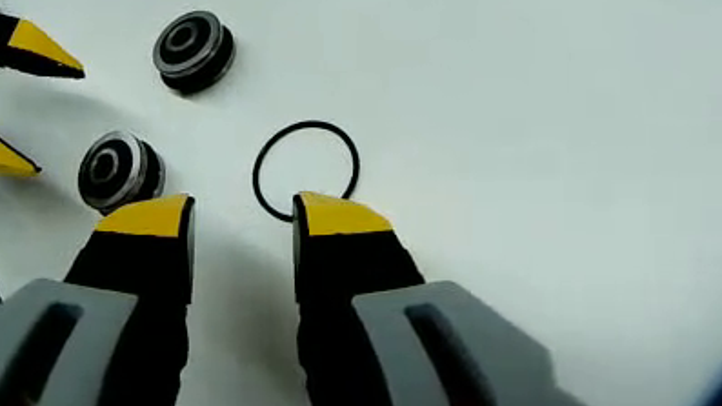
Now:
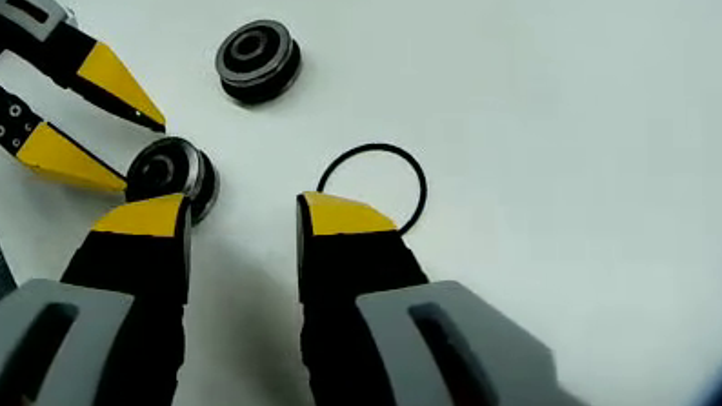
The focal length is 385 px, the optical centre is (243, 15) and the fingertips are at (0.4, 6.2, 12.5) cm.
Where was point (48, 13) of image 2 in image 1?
out of view
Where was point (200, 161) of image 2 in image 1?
[142, 150]
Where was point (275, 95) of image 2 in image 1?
[211, 83]
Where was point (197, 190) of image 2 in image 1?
[142, 179]
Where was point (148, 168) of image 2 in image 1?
[96, 163]
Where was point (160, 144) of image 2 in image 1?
[106, 138]
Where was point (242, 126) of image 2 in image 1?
[182, 115]
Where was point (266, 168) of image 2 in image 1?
[206, 153]
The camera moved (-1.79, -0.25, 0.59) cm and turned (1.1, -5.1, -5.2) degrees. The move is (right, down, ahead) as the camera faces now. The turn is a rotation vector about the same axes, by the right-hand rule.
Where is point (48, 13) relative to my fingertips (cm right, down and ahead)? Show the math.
Match in image 1: out of view, so can't triangulate
Depth by eye ≈ 17.1 cm
Right of the camera ≈ -9.5 cm
Down from the camera ≈ -0.1 cm
From the fingertips = (right, down, depth) - fingertips = (-9.5, -0.1, 17.1) - (0.4, 6.2, 12.5) = (-9.9, -6.3, 4.6) cm
Between the fingers? no
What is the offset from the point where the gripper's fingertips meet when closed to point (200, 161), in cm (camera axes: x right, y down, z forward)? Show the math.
Match in image 1: (142, 150)
Lens distortion: too large to triangulate
Depth by eye ≈ 15.8 cm
Right of the camera ≈ -1.8 cm
Down from the camera ≈ 6.3 cm
From the fingertips = (right, down, depth) - fingertips = (-1.8, 6.3, 15.8) - (0.4, 6.2, 12.5) = (-2.2, 0.1, 3.3) cm
Between the fingers? no
